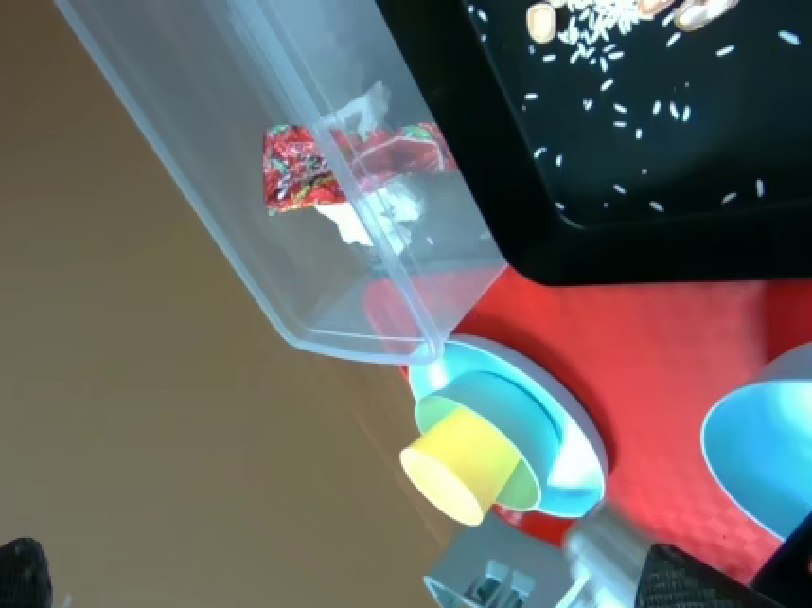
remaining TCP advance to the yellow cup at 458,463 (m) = 0.28
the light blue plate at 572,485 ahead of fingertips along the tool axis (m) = 0.32
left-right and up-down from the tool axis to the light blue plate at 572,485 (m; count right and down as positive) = (0.18, 0.23)
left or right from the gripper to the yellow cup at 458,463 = right
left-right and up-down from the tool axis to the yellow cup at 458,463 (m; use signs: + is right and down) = (0.08, 0.19)
